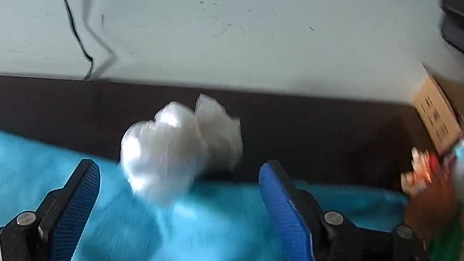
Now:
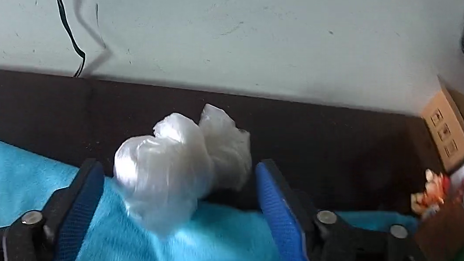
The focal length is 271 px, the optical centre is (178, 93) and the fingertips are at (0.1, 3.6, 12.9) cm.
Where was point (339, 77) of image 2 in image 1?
[326, 70]
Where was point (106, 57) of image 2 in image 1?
[112, 61]
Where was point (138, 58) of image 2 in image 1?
[140, 60]
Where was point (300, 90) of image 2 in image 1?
[291, 84]
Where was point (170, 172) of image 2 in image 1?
[168, 154]
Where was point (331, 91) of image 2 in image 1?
[320, 83]
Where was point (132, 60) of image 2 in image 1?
[136, 62]
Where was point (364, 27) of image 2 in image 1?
[344, 22]
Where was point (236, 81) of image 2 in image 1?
[232, 79]
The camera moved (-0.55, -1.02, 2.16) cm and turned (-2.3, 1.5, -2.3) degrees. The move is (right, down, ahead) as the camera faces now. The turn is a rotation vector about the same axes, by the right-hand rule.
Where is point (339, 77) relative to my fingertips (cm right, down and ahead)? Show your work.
In image 1: (326, 70)
Lens distortion: too large to triangulate
Estimated depth: about 17.6 cm
Right of the camera: about 12.0 cm
Down from the camera: about -1.2 cm
From the fingertips = (right, down, depth) - fingertips = (12.0, -1.2, 17.6) - (0.1, 3.6, 12.9) = (11.9, -4.8, 4.7) cm
Between the fingers? no
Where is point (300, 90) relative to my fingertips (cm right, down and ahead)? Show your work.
In image 1: (291, 84)
Lens distortion: too large to triangulate
Estimated depth: about 19.1 cm
Right of the camera: about 9.3 cm
Down from the camera: about -0.2 cm
From the fingertips = (right, down, depth) - fingertips = (9.3, -0.2, 19.1) - (0.1, 3.6, 12.9) = (9.2, -3.8, 6.2) cm
Between the fingers? no
